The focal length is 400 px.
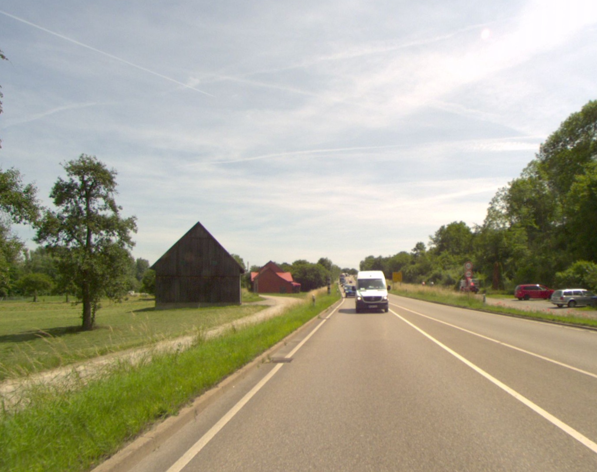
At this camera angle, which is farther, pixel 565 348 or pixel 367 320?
pixel 367 320

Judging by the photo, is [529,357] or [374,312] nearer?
[529,357]

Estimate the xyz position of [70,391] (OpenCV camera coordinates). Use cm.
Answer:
(-358, 253, 668)

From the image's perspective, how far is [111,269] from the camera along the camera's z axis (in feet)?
100

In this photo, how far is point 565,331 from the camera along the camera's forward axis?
12295 millimetres

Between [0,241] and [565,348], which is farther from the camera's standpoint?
[0,241]

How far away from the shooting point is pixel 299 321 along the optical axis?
52.6 feet

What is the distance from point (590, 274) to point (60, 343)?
138 feet

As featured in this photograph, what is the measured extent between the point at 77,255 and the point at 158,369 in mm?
21738

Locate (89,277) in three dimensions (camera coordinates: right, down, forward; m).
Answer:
(-13.07, 2.92, 27.65)

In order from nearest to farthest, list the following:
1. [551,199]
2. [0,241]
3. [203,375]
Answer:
[203,375]
[0,241]
[551,199]

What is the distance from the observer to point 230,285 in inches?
2073

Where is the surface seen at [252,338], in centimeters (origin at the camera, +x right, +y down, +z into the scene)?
(-124, 297, 1138)

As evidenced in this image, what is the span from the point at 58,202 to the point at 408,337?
81.0 ft

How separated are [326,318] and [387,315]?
422cm

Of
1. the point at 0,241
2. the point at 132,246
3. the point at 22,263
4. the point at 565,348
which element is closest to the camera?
the point at 565,348

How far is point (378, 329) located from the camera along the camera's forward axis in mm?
15106

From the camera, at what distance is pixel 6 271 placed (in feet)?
56.1

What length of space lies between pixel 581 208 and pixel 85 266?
1974 inches

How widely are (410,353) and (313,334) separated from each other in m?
5.12

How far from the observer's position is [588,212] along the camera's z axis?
145ft

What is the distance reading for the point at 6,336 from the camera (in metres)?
27.7

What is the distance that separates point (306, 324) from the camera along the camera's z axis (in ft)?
52.6
